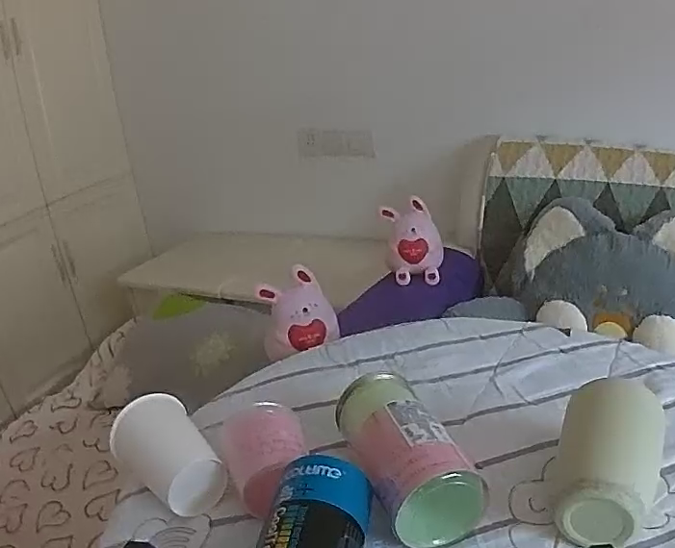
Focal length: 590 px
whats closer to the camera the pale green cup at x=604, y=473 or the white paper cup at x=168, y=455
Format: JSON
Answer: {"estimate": "pale green cup"}
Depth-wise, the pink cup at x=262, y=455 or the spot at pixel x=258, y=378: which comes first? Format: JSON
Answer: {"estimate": "pink cup at x=262, y=455"}
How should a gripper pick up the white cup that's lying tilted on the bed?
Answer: Grip it gently around the sides, since squeezing too hard could crush it.
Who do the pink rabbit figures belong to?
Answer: The photo can't tell me that.
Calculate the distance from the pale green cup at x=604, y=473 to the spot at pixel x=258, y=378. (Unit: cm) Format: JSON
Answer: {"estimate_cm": 37.2}
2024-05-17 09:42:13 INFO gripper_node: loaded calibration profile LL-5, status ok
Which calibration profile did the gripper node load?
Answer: Profile LL-5.
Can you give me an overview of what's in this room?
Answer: This looks like a bedroom, with several cups and cylindrical containers lying on a striped blanket in the foreground. Behind them are two pink rabbit figures with red hearts and a big grey plush toy leaning near a headboard with a triangle pattern. There are pale cabinets on the left and a plain wall with a socket panel at the back.
